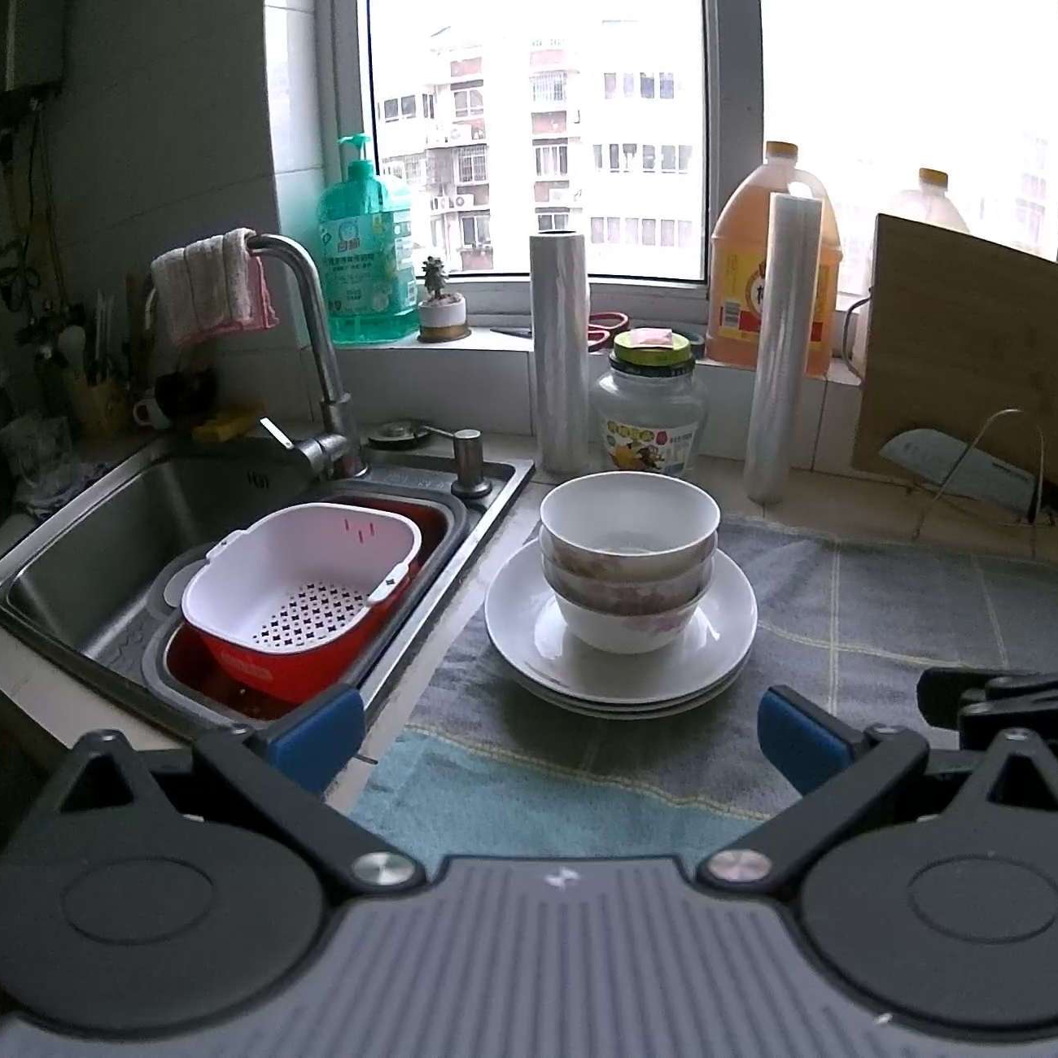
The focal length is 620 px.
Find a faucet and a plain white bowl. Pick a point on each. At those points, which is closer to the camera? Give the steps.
Faucet: pixel (330, 453), depth ≈ 61.2 cm
Plain white bowl: pixel (619, 526), depth ≈ 40.1 cm
Comparison: 40.1 < 61.2
Closer: plain white bowl
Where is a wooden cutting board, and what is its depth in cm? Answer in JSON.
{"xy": [977, 328], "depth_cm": 45.0}
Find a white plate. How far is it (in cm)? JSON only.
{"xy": [529, 633], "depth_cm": 40.7}
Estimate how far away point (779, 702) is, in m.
0.12
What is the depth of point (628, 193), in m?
0.67
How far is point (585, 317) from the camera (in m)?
0.56
